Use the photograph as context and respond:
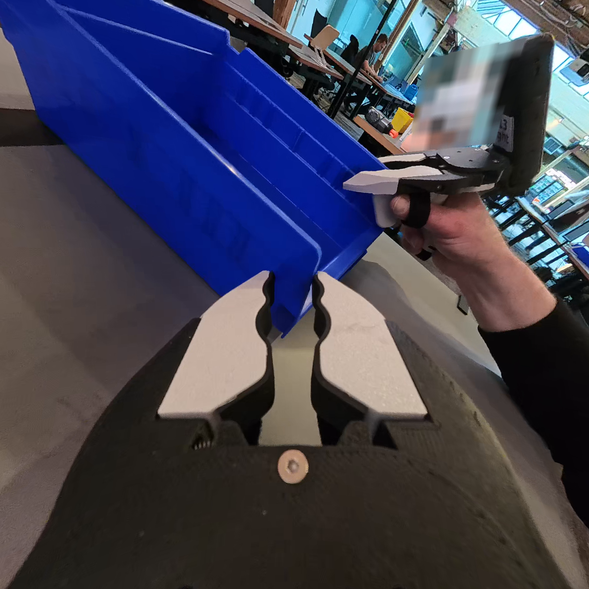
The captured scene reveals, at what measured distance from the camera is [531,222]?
181.11 inches

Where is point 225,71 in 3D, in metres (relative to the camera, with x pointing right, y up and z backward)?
(-0.083, 0.269, -0.298)

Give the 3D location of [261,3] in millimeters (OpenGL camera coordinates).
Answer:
(-325, 2899, -2459)

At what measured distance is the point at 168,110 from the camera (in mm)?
123

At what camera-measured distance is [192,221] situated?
16.2 cm

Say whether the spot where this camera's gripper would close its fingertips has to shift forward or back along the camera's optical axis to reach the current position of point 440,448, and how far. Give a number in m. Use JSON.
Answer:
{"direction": "back", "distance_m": 0.087}

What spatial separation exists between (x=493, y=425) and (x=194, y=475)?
0.34m

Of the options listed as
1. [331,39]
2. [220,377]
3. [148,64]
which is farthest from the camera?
[331,39]

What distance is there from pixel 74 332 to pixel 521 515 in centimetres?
18.9

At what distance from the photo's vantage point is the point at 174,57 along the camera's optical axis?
25.5cm

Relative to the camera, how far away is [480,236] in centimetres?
24.9

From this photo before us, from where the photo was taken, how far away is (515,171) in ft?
0.77

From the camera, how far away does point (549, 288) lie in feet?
10.72

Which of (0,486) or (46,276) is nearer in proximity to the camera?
(0,486)

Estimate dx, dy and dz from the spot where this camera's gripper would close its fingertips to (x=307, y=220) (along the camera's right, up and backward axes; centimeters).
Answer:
(1.7, 8.6, -17.8)

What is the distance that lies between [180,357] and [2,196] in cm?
19.5

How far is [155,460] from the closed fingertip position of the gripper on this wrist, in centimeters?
10.5

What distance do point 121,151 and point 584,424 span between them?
472 mm

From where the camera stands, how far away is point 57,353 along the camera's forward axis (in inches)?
5.07

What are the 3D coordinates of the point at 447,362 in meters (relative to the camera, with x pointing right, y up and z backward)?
(0.181, -0.080, -0.292)

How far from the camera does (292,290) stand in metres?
0.14

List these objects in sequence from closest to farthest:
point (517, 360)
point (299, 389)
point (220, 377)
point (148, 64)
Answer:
1. point (220, 377)
2. point (299, 389)
3. point (148, 64)
4. point (517, 360)

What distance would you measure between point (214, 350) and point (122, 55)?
300 millimetres

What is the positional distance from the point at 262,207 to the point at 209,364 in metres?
0.08

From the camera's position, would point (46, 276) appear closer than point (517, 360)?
Yes

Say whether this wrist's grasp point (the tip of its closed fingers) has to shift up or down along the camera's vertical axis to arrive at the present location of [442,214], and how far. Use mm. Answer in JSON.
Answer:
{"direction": "up", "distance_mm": 69}
